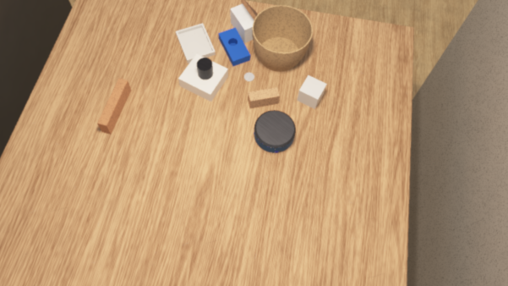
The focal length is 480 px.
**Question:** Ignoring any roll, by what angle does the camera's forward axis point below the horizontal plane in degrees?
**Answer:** 66°

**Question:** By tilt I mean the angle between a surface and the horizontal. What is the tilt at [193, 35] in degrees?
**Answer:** 1°

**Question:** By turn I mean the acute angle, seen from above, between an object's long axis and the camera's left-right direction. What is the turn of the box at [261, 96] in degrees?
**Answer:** 12°

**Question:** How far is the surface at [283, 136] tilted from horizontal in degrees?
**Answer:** 0°

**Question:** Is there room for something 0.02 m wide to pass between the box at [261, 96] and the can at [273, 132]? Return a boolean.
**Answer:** True

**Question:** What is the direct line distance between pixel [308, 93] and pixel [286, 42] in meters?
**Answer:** 0.17 m

